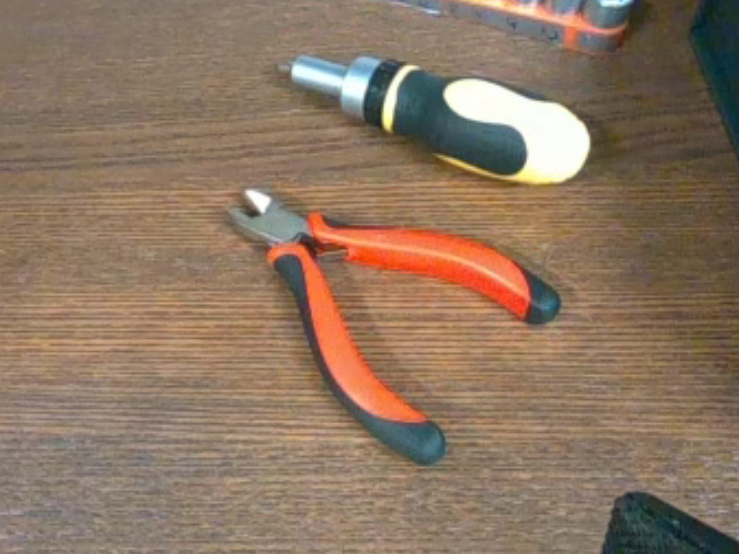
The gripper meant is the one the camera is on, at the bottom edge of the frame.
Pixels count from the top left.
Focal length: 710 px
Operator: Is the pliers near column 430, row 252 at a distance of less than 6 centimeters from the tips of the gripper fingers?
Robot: No
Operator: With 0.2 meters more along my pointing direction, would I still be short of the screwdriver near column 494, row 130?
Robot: No
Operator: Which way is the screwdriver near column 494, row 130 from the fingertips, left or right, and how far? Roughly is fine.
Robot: My estimate is 7 centimeters to the right.
